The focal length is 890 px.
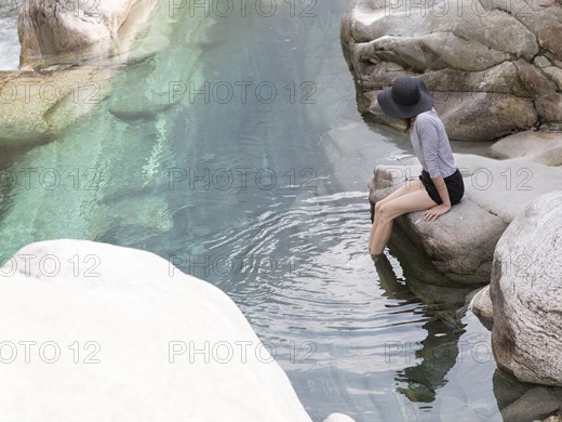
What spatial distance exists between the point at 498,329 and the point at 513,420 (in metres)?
0.53

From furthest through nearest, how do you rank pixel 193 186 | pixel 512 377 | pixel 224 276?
pixel 193 186, pixel 224 276, pixel 512 377

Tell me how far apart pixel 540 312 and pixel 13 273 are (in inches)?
125

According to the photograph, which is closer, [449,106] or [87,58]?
[449,106]

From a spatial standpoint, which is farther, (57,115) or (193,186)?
(57,115)

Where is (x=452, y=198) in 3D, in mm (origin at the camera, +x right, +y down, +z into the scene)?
(1158, -84, 6044)

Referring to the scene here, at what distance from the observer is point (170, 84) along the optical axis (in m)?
9.89

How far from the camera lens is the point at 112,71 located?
10.5 metres

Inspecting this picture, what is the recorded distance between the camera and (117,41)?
11472 millimetres

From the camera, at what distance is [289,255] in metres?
6.36

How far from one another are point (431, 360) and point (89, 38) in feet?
24.8

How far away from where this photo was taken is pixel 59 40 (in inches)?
442

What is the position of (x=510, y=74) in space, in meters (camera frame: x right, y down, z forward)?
(1.96, -1.17, 7.62)

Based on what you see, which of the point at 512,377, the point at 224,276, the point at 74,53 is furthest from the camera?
the point at 74,53

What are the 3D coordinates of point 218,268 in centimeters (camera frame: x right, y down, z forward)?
(-44, 41, 628)

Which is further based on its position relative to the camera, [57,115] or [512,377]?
[57,115]

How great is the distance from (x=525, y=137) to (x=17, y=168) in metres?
4.60

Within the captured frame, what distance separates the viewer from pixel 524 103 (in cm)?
761

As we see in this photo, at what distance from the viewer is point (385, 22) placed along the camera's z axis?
30.2ft

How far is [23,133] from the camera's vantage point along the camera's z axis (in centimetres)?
910

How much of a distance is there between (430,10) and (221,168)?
2.56 meters

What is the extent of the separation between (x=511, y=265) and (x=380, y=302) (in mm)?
1139

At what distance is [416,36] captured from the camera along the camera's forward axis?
332 inches
